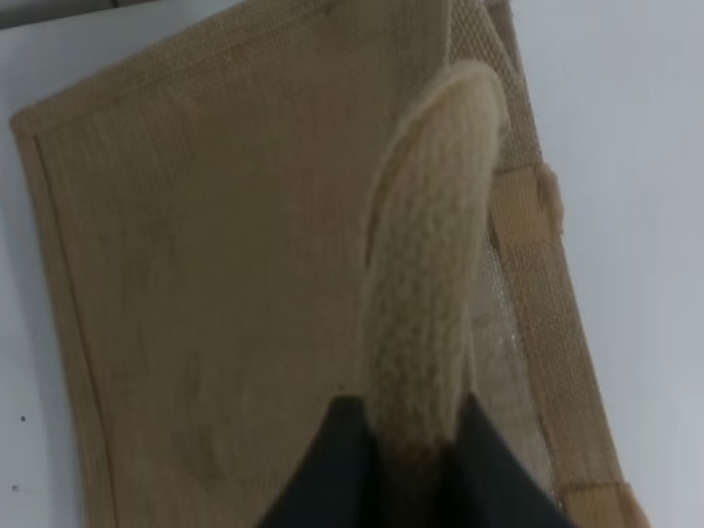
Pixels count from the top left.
I'd like to know the distance between the surface at x=37, y=1 and the surface at x=12, y=109. [millimetres] Roughly is fine.

About 68 millimetres, straight-line.

Tell me the distance from the camera to the surface at x=0, y=127. [millimetres] Roughly is fine.

I'd say 448 millimetres.

If I'm looking through this camera, how far away is the surface at x=37, y=1? [millimetres] Roughly is fine.

Roughly 467 millimetres from the viewpoint.

Can you estimate how far the surface at x=257, y=257 is from the surface at x=0, y=127? [millimetres] Roughly is fine.

I get 176 millimetres.

